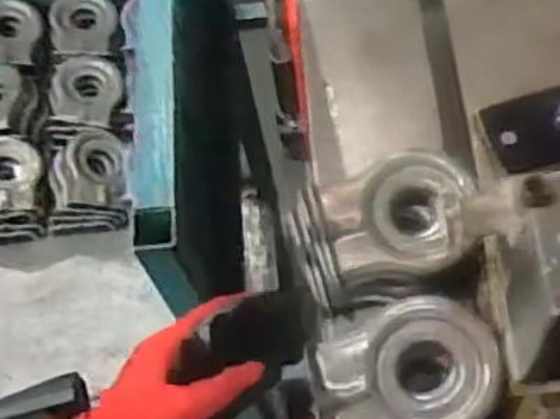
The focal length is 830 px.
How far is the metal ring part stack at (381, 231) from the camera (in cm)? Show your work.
Edges: (292, 252), (474, 189)
Real size ≈ 14.5 cm
Size in pixels = √((474 − 292)² + (252 − 189)²) = 193 px
Distance from the camera = focal length × real size ÷ size in pixels = 830 × 14.5 ÷ 193 = 62.4 cm
